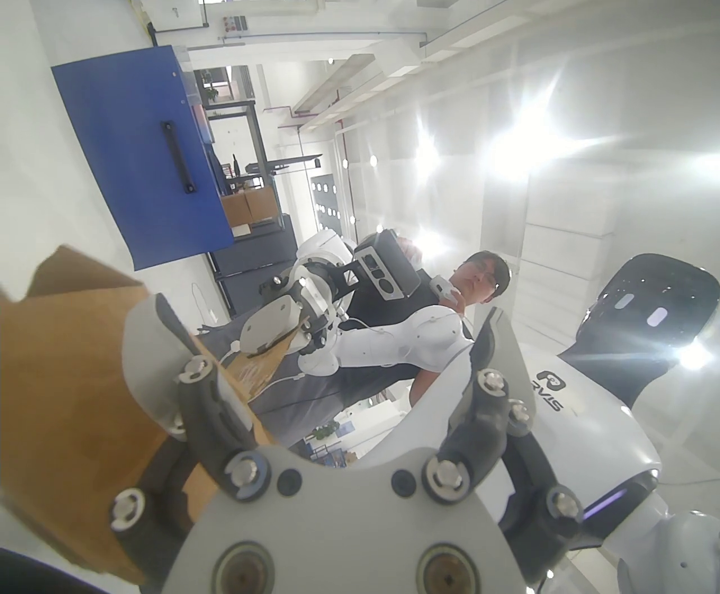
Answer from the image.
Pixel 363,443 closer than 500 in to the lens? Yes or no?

yes

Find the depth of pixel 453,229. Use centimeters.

about 511.0 cm

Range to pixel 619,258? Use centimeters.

about 326.3 cm

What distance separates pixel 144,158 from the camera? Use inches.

about 19.9 in

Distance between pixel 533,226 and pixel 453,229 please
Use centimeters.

about 136.8 cm

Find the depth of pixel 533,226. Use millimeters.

about 4055 mm

